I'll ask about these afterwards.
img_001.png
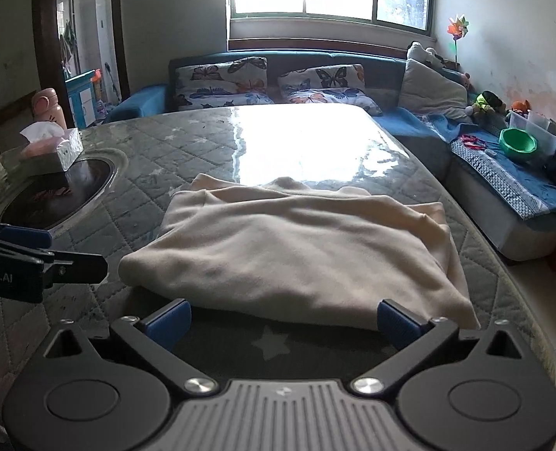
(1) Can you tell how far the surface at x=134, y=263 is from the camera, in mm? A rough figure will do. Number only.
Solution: 197
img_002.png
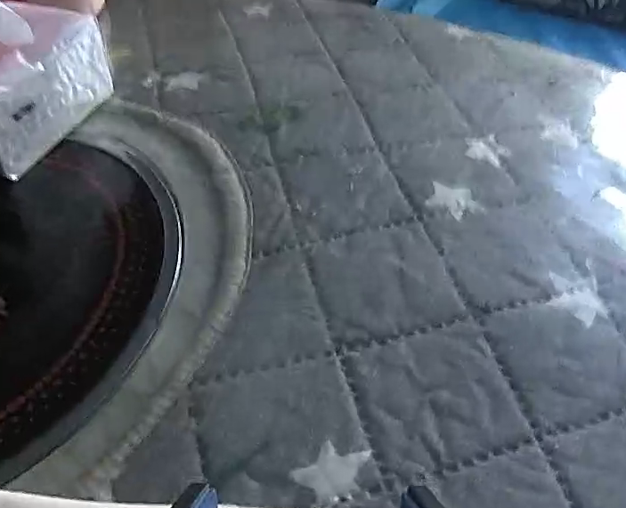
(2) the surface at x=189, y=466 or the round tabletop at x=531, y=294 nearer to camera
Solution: surface at x=189, y=466
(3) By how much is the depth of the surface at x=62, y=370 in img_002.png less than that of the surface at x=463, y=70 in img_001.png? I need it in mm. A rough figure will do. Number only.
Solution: 1674
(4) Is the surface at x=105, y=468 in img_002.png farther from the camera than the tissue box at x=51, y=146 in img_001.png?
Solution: No.
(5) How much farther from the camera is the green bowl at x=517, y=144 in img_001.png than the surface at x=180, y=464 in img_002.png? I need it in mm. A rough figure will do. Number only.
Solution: 994
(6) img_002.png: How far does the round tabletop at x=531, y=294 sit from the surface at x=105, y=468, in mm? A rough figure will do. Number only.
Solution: 164
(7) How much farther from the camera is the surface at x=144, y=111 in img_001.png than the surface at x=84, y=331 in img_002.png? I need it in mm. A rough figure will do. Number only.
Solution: 1024
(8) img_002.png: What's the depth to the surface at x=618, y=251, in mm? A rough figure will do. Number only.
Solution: 257
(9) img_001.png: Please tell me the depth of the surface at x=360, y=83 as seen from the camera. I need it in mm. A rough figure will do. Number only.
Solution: 1746
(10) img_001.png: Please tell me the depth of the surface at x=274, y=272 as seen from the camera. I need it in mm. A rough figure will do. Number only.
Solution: 201
